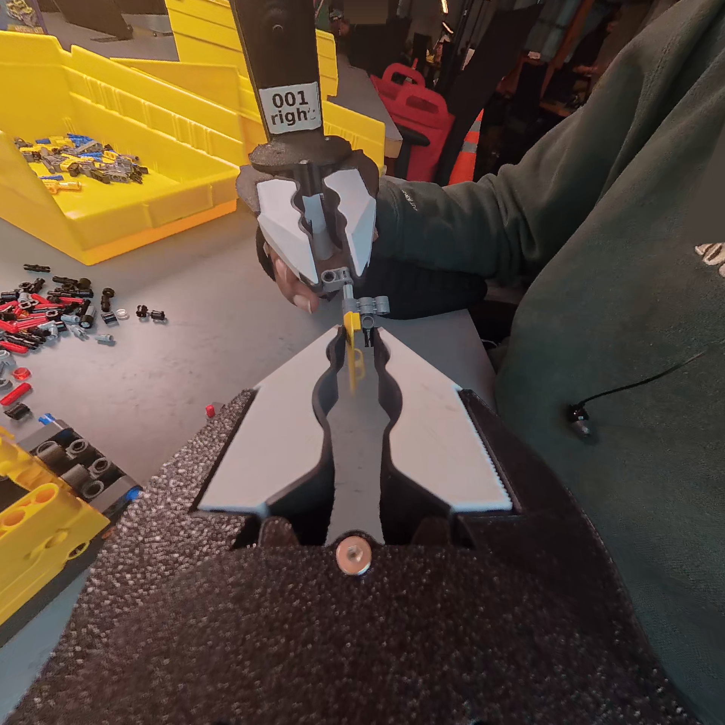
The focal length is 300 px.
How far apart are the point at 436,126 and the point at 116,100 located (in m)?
0.947

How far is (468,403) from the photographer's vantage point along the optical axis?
9.1cm

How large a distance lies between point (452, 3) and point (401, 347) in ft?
19.812

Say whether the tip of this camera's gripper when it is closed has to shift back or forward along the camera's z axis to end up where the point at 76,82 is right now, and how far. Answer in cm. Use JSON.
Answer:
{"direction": "forward", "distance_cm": 23.3}

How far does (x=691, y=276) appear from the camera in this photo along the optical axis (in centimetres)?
16.3

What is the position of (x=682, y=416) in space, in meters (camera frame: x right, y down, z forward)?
(0.164, 0.028, 0.156)

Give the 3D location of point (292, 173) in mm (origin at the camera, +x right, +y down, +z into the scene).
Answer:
(-47, -128, 207)

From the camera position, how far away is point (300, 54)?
186 millimetres

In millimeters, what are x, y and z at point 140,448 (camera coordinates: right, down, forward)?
(-134, 52, 183)

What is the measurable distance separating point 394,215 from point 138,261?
25.5 centimetres

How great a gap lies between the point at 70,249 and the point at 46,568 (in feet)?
0.875

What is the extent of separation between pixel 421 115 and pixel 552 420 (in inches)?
44.63

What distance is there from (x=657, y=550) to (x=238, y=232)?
1.452ft

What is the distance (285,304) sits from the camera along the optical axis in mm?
299

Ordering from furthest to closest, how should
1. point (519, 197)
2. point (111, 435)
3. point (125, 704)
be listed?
point (519, 197) → point (111, 435) → point (125, 704)

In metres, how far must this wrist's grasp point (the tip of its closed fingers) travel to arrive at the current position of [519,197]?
0.281

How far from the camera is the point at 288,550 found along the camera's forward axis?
0.052 metres

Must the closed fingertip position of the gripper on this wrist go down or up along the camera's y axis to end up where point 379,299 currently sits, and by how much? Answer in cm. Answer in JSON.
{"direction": "up", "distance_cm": 1.9}

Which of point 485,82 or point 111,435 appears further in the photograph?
point 485,82

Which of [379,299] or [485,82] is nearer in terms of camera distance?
[379,299]

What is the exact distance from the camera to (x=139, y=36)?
74.4 cm

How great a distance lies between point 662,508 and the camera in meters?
0.154

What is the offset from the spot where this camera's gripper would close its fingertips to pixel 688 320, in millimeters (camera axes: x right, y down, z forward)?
(172, -8, 8)

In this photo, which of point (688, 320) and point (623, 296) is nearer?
point (688, 320)

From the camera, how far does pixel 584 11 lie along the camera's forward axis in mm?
3881

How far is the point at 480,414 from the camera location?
87mm

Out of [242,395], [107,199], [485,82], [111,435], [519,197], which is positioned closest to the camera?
[242,395]
